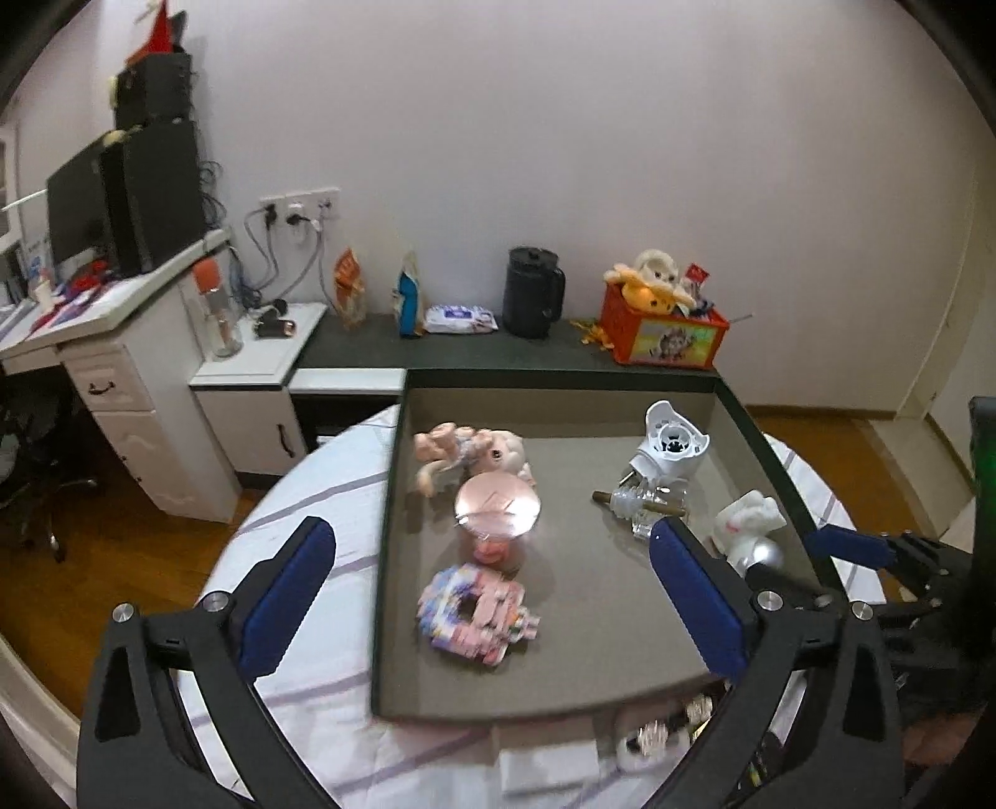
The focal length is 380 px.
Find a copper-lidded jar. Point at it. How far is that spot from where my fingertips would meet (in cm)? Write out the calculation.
Where the fingertips would meet: pixel (488, 509), depth ~ 13.1 cm
Copper-lidded jar: pixel (497, 514), depth ~ 19.7 cm
Forward = object depth - fingertip depth = 19.7 - 13.1 = 6.6 cm
Right of the fingertips ~ 0.5 cm
Down from the fingertips ~ 2.1 cm
Distance = sqrt(forward**2 + right**2 + down**2) = sqrt(6.6**2 + 0.5**2 + 2.1**2) = 6.9 cm
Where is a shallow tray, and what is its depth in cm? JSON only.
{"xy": [591, 581], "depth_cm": 21.8}
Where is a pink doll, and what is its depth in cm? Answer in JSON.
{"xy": [474, 455], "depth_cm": 23.5}
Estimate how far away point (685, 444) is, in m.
0.256
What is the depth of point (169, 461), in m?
0.734
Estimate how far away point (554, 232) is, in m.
0.976
